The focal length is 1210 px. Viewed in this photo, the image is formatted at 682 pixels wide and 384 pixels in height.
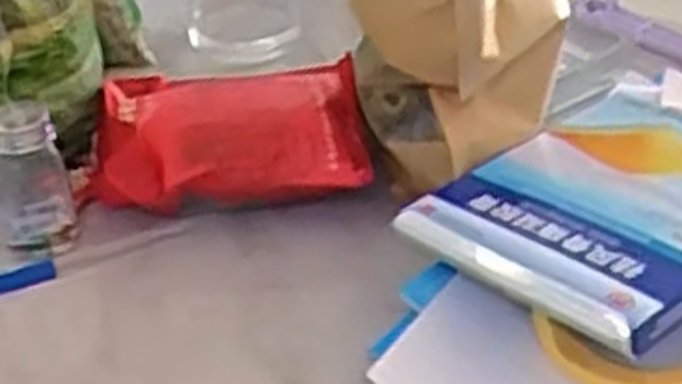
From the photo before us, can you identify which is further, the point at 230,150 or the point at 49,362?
the point at 230,150

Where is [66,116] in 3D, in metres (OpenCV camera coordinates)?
(-0.163, -0.045, 0.719)

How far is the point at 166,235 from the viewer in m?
0.69

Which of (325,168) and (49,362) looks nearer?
(49,362)

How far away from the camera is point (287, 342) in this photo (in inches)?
23.90

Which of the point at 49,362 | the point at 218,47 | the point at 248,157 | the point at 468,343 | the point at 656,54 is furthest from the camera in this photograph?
the point at 218,47

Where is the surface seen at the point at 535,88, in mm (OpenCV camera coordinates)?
(102, -54, 634)

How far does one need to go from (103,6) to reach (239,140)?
233 mm

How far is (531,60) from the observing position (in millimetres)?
625

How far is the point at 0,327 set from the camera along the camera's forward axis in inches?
24.65

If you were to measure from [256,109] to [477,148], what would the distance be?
149 millimetres

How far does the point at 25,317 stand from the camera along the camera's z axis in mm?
633

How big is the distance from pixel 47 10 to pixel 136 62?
0.16 metres

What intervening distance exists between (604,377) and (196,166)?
10.03 inches

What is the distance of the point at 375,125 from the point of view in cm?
65.7

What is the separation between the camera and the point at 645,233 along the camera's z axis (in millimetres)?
557

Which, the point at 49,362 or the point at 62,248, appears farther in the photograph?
the point at 62,248

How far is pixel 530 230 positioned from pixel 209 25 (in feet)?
1.48

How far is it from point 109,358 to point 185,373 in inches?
1.58

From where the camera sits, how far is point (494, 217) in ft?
1.89

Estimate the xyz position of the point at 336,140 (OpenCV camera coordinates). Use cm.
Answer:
(-0.3, -2.9, 68.4)

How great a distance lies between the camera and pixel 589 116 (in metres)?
0.69

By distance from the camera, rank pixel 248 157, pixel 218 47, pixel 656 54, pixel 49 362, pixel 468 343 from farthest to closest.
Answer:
pixel 218 47
pixel 656 54
pixel 248 157
pixel 49 362
pixel 468 343
